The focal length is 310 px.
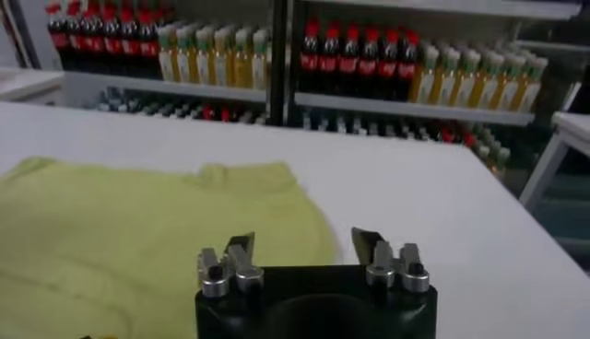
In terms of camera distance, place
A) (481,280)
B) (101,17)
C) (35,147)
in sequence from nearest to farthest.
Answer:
1. (481,280)
2. (35,147)
3. (101,17)

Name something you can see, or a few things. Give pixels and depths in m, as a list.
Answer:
- T-shirt [138,230]: 0.407 m

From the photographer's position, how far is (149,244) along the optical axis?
1.277 feet

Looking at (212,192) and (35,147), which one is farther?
(35,147)

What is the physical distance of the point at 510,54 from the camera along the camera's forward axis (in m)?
1.090

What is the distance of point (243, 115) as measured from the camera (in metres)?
1.356

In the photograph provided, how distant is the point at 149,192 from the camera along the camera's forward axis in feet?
1.580

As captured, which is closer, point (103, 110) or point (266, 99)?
point (266, 99)

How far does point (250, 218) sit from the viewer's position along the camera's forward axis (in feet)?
1.456

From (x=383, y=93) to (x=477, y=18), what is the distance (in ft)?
1.841

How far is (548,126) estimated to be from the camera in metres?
1.055

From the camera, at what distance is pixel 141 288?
1.096 ft

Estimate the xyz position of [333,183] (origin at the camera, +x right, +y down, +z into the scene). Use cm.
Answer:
(6.1, 1.9, 53.9)

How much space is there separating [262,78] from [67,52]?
78.5 centimetres

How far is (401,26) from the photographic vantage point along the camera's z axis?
1.259m

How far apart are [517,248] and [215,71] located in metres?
1.100

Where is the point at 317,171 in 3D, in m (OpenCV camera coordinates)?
(0.035, -0.003, 0.569)

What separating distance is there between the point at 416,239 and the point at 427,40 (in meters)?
1.094
